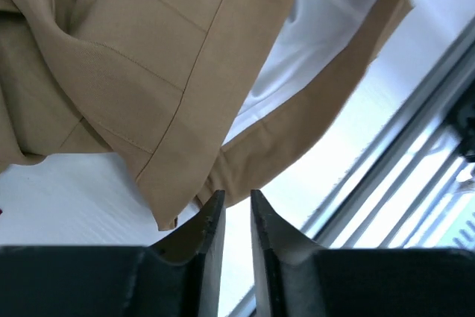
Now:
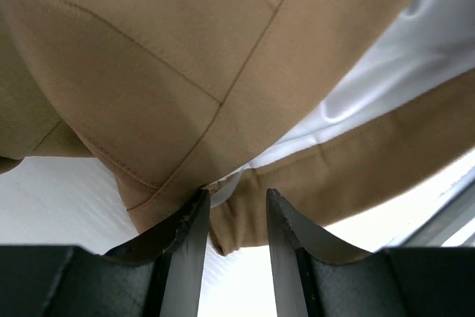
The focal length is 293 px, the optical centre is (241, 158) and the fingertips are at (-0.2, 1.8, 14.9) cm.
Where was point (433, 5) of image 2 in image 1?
[305, 13]
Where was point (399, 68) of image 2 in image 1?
[300, 57]
